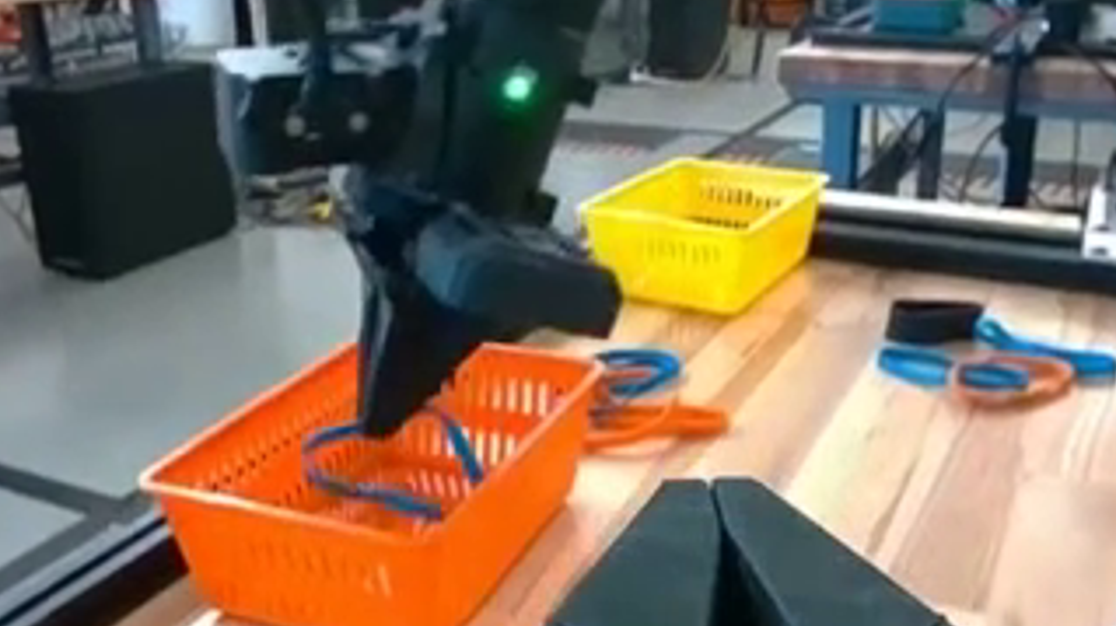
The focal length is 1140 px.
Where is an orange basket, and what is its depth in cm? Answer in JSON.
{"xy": [316, 561], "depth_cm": 35.5}
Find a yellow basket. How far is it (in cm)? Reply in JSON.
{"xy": [697, 229], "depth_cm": 65.7}
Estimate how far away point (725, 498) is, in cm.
10.1
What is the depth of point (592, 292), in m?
0.327
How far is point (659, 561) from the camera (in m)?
0.085
